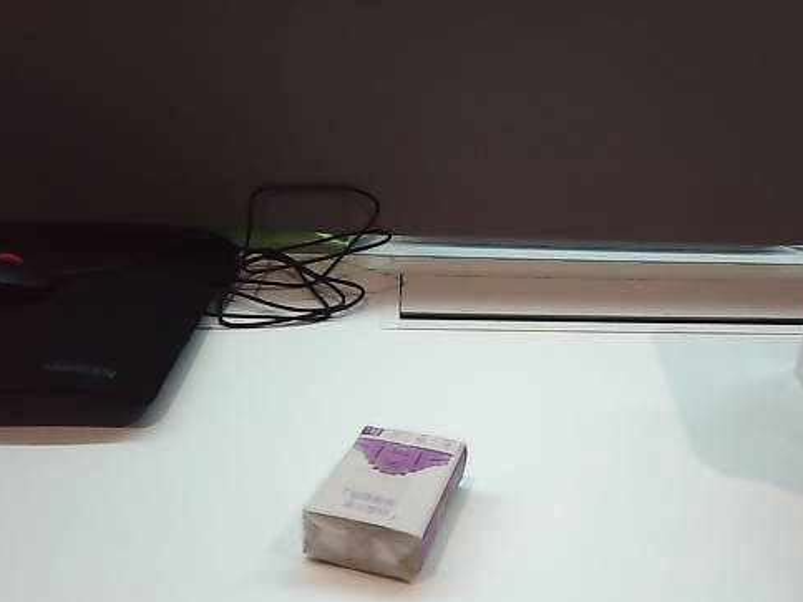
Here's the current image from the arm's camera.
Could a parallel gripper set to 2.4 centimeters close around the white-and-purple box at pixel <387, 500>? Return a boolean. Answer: False
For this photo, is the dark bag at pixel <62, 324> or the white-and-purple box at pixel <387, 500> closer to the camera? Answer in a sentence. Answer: The white-and-purple box is closer.
